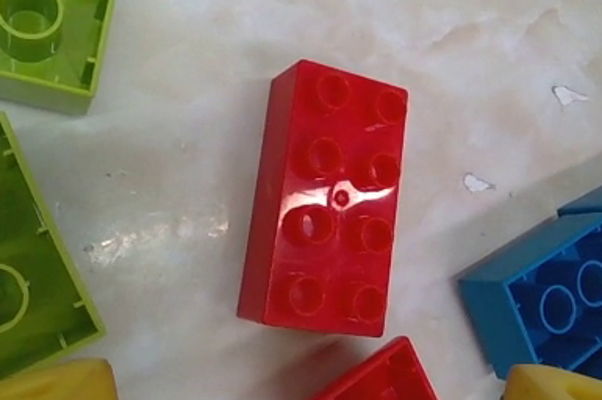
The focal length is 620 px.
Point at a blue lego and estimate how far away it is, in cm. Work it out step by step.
Pixel: (557, 292)
Endpoints: (524, 237), (584, 358)
Size in the image = √((584 − 524)² + (358 − 237)²) = 135 px
Real size ≈ 3.7 cm
Distance from the camera = focal length × real size / size in the image = 620 × 3.7 / 135 = 17.0 cm
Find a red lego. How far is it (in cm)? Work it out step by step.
Pixel: (332, 157)
Endpoints: (309, 329), (346, 72)
Size in the image = √((346 − 309)² + (329 − 72)²) = 260 px
Real size ≈ 6.2 cm
Distance from the camera = focal length × real size / size in the image = 620 × 6.2 / 260 = 14.8 cm
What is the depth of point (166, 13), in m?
0.16
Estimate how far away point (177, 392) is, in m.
0.15
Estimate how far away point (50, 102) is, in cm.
13.3
